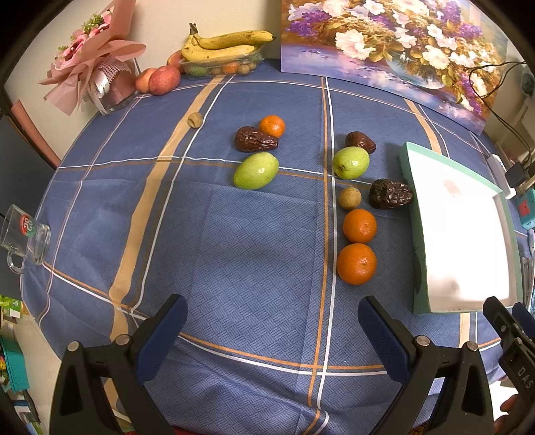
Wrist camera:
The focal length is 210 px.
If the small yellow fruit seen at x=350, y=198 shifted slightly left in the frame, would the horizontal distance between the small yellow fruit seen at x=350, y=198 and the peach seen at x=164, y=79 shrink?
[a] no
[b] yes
b
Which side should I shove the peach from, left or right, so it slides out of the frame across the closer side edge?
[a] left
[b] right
b
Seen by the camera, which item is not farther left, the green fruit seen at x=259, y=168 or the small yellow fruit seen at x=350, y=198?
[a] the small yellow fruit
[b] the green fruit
a
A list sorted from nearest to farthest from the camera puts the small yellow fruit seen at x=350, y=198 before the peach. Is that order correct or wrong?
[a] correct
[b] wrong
a
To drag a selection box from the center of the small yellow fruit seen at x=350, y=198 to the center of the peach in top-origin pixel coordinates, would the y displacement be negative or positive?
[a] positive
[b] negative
b
